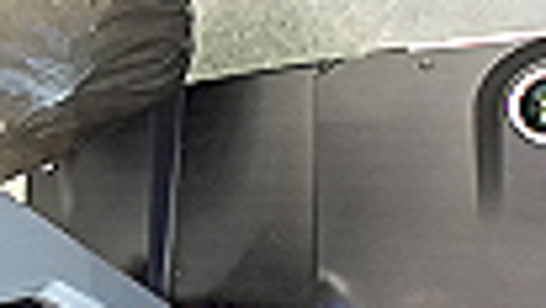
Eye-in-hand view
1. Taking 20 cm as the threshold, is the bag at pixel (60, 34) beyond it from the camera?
Yes
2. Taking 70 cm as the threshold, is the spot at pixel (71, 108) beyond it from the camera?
No
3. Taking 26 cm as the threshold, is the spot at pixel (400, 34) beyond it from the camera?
Yes
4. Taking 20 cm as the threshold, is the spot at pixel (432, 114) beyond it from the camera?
Yes
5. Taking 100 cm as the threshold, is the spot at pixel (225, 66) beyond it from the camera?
No
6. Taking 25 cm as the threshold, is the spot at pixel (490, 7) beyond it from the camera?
Yes
